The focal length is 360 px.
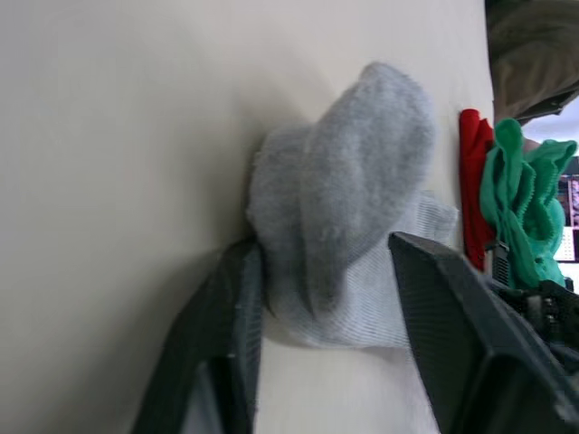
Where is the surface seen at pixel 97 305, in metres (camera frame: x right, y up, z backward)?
(-0.036, -0.017, -0.067)

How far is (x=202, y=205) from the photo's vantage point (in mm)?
84

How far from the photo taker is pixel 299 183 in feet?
0.266

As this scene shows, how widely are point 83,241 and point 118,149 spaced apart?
1.9 centimetres

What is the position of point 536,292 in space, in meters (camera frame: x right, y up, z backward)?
(0.149, -0.046, -0.210)

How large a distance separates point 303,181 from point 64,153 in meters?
0.045

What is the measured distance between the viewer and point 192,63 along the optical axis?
84mm

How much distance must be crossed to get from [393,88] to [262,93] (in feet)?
0.138

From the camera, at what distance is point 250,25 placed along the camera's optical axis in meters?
0.102

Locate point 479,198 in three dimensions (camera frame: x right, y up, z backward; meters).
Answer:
(0.185, 0.017, -0.342)

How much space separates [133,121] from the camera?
0.072 metres

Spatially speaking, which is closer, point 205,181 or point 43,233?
point 43,233

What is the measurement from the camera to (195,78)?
8.4cm

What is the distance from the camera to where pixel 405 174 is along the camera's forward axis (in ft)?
0.257

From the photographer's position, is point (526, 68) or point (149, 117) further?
point (526, 68)

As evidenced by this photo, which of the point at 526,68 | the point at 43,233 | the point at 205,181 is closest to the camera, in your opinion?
the point at 43,233

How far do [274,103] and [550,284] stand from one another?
0.685ft

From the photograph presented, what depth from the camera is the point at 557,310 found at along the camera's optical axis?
205 millimetres

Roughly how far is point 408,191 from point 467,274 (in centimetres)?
2.2

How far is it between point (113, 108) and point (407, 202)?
0.066 meters

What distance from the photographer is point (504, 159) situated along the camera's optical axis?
0.325 meters

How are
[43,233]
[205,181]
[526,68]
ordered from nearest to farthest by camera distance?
[43,233]
[205,181]
[526,68]
